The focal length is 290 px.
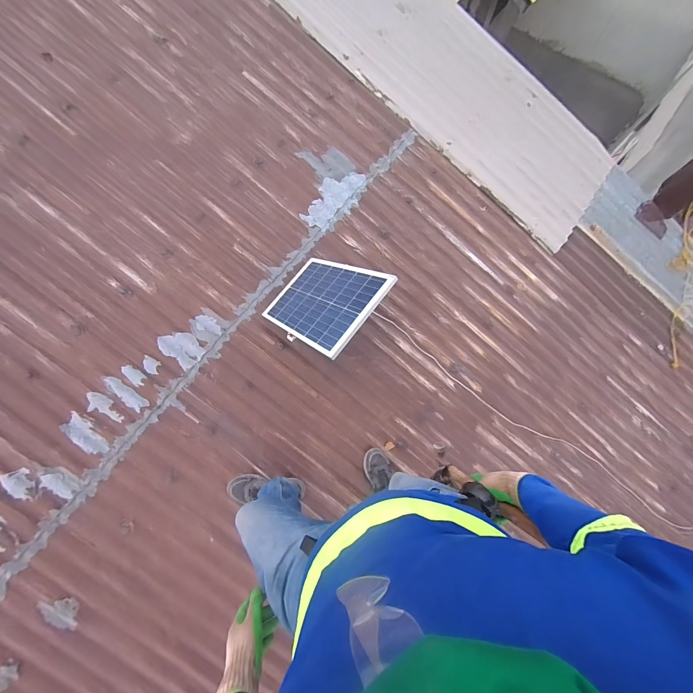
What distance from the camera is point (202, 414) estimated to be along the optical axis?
4.136ft

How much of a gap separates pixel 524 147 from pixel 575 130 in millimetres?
441

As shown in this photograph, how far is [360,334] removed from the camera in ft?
4.62

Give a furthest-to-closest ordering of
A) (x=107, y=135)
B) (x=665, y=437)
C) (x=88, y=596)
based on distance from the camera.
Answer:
(x=665, y=437), (x=107, y=135), (x=88, y=596)

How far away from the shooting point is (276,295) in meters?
1.37

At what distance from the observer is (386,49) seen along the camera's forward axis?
1.63 m

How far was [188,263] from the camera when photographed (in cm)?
134.4

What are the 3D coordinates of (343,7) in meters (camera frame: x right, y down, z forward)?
(-0.014, -1.891, 1.639)

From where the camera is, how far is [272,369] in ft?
4.40

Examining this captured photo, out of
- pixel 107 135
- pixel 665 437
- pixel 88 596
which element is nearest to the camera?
pixel 88 596

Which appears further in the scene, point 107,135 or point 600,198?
point 600,198

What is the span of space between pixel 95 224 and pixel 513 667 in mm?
1768

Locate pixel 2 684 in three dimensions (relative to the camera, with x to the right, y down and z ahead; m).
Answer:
(-1.205, 1.185, 1.030)

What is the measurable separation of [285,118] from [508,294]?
148.0 centimetres

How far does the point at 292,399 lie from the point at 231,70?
1.66 metres

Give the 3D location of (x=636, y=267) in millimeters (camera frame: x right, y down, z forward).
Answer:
(1802, -493, 1826)

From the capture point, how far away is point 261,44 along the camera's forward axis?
1516 mm

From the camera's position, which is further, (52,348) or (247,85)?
(247,85)

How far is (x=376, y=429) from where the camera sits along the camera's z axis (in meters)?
1.40

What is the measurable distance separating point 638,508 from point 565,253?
146.1 cm

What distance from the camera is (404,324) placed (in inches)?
57.79

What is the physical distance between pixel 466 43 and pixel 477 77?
0.25 meters

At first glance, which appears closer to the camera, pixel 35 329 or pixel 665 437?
pixel 35 329
